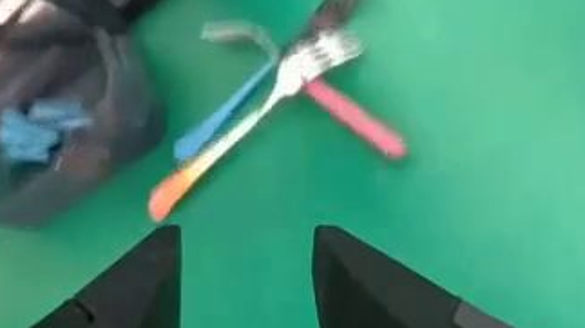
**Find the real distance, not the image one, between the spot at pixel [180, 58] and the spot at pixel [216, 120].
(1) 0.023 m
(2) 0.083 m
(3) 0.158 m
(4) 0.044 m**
2

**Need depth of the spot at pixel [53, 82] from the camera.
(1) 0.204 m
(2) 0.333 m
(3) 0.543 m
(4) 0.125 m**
3

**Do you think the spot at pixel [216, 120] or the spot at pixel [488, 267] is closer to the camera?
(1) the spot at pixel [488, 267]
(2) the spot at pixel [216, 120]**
1

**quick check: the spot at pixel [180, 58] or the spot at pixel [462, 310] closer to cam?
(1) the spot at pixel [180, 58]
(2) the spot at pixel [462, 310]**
2

